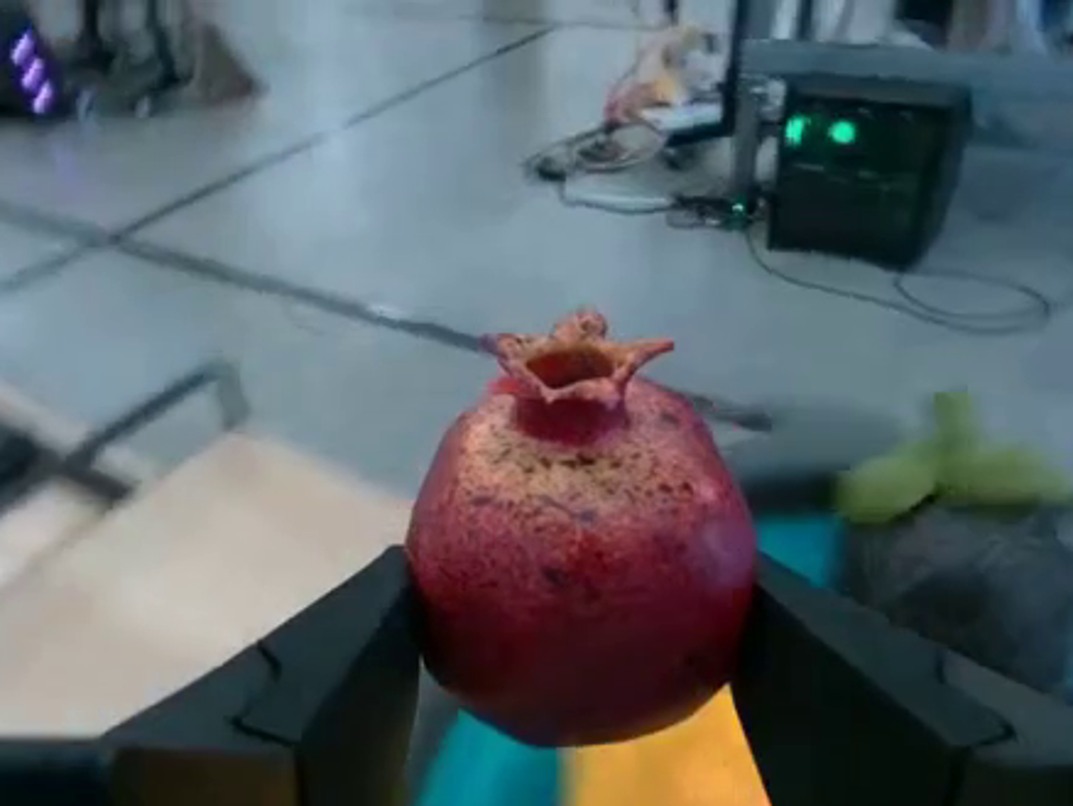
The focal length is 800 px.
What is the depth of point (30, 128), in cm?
394.4
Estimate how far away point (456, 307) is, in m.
2.308
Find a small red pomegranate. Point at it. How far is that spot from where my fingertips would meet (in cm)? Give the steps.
Where the fingertips would meet: pixel (574, 583), depth ≈ 10.9 cm
Small red pomegranate: pixel (581, 549), depth ≈ 8.5 cm
Forward = object depth − fingertip depth = 8.5 − 10.9 = -2.4 cm
Right of the fingertips ≈ -0.2 cm
Down from the fingertips ≈ -0.8 cm
Distance = √(forward² + right² + down²) = √((-2.4)² + (-0.2)² + (-0.8)²) = 2.5 cm
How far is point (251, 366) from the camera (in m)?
2.127
